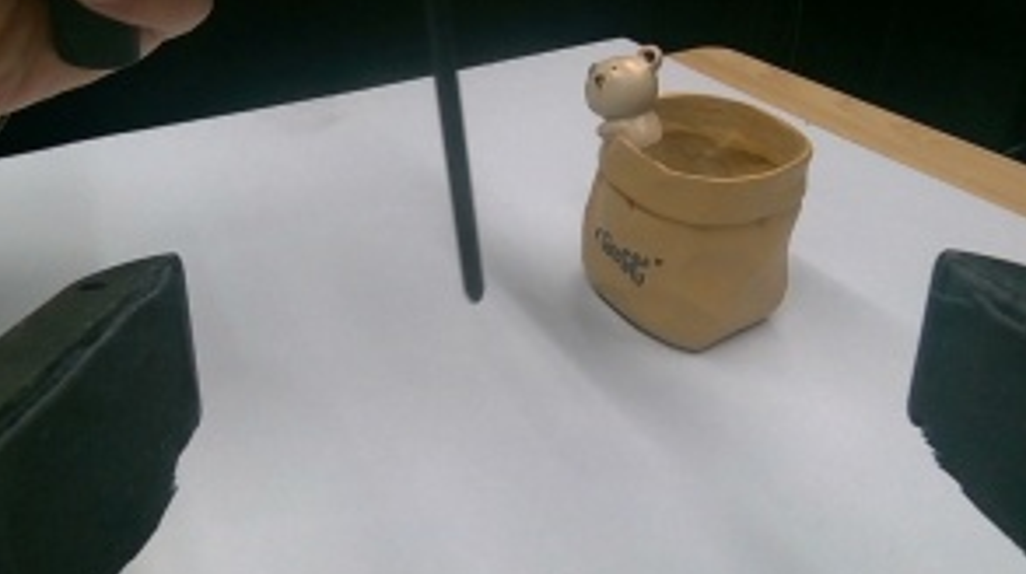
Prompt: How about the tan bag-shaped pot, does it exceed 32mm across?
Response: Yes.

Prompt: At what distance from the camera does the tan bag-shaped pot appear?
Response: 260mm, roughly.

